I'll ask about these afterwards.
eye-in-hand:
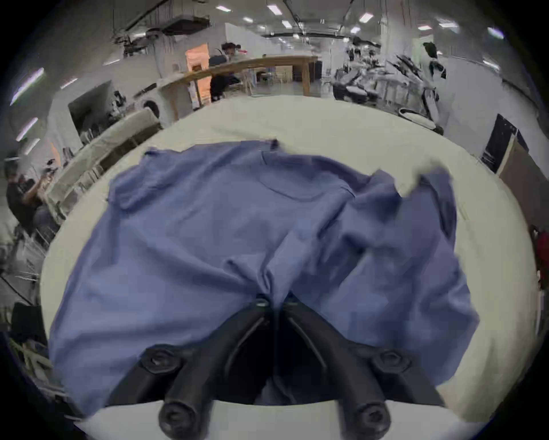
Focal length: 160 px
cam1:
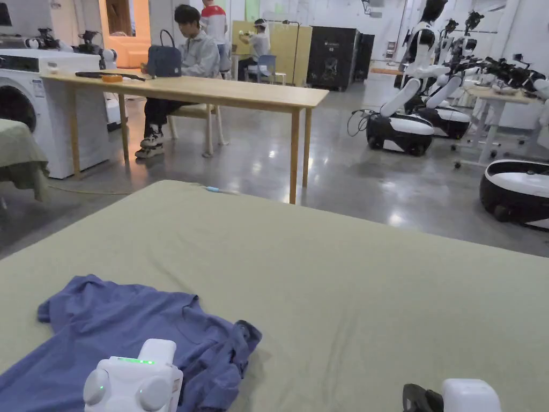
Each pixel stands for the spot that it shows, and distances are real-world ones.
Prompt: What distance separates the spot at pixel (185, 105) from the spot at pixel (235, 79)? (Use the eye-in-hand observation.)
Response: 89 centimetres

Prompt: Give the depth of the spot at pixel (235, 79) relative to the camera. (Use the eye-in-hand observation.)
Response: 185 centimetres

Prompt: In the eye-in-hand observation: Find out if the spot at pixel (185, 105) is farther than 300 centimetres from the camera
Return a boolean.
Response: false

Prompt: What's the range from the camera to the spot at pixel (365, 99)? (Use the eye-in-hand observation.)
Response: 228 centimetres

